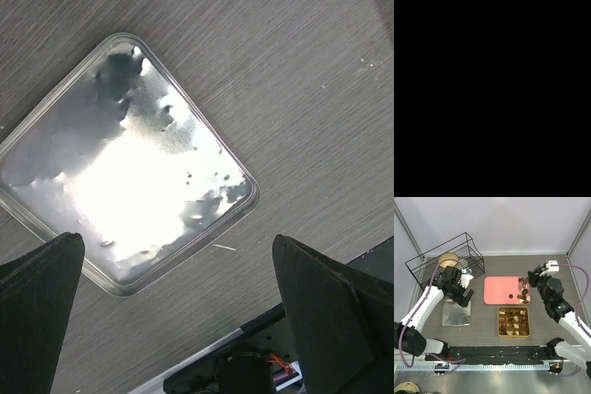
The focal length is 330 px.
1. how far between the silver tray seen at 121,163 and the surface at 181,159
52 millimeters
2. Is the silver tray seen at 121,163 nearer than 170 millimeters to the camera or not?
no
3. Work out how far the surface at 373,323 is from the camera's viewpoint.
75 millimeters
